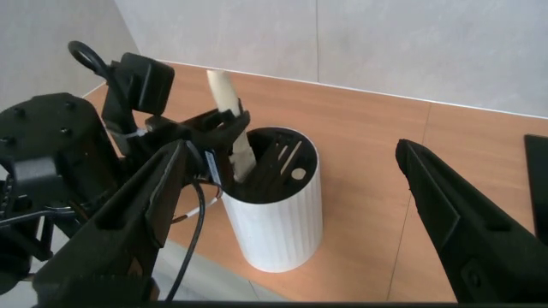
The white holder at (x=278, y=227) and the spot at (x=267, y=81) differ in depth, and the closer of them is the white holder at (x=278, y=227).
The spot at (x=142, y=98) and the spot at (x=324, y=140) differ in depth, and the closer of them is the spot at (x=142, y=98).
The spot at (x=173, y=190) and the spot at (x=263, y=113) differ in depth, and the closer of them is the spot at (x=173, y=190).
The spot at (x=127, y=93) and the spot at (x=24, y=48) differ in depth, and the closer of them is the spot at (x=127, y=93).
